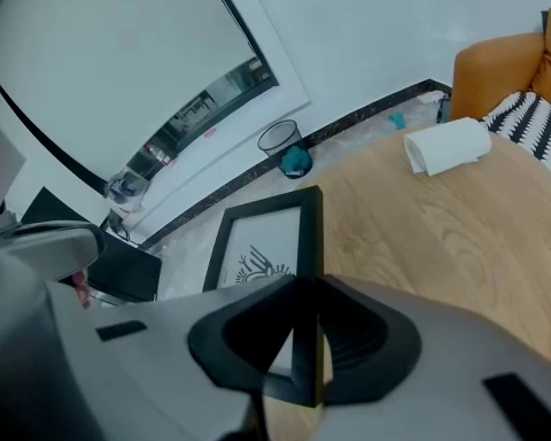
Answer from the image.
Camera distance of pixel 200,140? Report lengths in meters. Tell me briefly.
About 1.070 m from the camera.
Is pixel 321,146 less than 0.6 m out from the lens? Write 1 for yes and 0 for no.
0
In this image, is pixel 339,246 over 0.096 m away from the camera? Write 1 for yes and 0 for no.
1
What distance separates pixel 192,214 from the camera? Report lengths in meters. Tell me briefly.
1.362 m, roughly.
